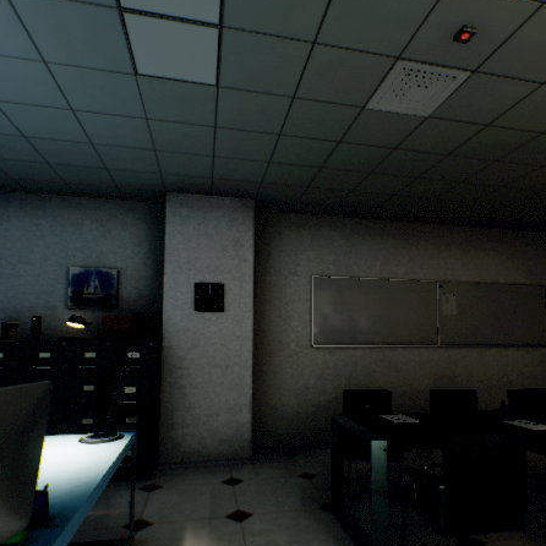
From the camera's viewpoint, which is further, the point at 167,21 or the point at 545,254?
the point at 545,254

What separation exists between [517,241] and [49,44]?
235 inches

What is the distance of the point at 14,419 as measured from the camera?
3.42 ft

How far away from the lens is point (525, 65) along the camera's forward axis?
2353mm

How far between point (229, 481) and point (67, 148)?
11.0ft

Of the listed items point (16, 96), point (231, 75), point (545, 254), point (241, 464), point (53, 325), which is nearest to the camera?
point (231, 75)

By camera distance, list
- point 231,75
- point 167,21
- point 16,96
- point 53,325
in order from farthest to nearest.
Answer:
point 53,325 → point 16,96 → point 231,75 → point 167,21

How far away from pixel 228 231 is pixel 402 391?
3.06 m

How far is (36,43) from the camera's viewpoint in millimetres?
2353

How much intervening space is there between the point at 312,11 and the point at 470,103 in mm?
1350

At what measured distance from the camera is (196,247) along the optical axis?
4480mm

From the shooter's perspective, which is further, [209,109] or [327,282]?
[327,282]

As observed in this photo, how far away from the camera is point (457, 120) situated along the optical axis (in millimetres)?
2941

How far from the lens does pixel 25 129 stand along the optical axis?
10.7 ft

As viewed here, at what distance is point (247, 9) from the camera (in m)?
2.06

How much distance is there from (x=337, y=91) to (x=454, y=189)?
2220mm

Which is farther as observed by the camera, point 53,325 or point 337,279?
point 337,279

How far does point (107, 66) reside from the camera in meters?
2.52

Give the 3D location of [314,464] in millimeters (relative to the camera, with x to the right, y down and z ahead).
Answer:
(463, 2125, 4128)

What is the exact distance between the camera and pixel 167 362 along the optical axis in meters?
4.22

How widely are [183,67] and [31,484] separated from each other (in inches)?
90.2

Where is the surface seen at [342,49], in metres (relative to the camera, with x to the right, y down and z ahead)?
(0.40, -1.23, 2.29)

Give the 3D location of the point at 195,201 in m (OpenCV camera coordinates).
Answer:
(-0.86, -0.78, 4.57)
